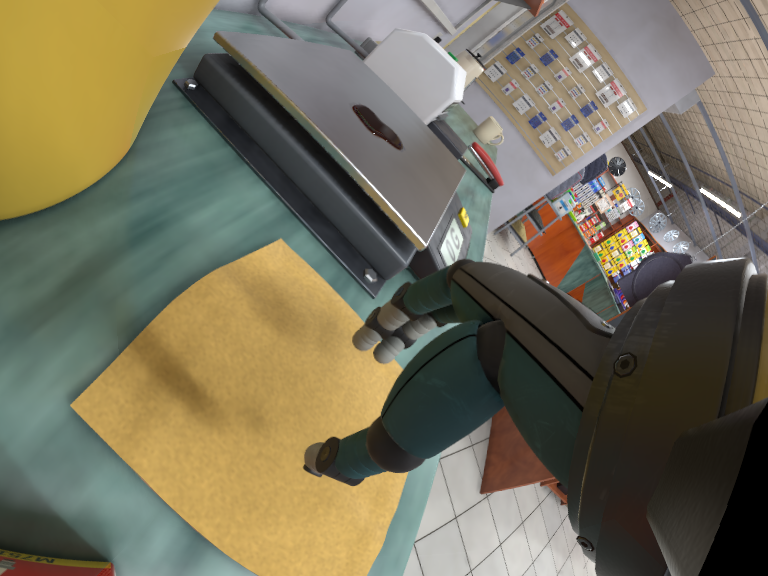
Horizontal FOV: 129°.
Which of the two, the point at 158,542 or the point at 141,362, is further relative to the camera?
the point at 141,362

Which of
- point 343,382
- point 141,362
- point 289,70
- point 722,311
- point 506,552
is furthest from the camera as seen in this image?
point 506,552

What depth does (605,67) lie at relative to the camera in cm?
196.4

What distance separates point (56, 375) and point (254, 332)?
115mm

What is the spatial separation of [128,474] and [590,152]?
325.7 cm

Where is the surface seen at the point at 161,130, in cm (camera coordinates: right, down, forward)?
(-17.2, -12.2, 20.5)

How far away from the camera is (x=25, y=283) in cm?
10.1

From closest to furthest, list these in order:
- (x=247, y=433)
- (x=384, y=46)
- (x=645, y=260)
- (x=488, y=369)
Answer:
(x=488, y=369) < (x=247, y=433) < (x=384, y=46) < (x=645, y=260)

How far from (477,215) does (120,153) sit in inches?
23.16

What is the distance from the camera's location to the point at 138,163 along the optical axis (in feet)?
0.591

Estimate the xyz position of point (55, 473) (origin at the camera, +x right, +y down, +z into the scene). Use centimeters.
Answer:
(-13.8, 7.8, 8.0)

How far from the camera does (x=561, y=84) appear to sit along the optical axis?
7.252 ft

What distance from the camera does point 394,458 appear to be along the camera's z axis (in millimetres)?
84

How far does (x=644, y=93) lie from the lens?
6.425ft

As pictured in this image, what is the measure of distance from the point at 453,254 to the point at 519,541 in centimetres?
202.0

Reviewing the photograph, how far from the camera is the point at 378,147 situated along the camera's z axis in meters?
0.305

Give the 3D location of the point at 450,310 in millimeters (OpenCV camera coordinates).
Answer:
(29, 10, 147)

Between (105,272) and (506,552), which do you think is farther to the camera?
(506,552)

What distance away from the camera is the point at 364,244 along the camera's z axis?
286 millimetres

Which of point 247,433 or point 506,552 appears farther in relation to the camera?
point 506,552

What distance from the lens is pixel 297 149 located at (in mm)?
260

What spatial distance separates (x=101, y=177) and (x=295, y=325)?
6.38 inches

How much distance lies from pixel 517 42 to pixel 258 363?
10.102 feet
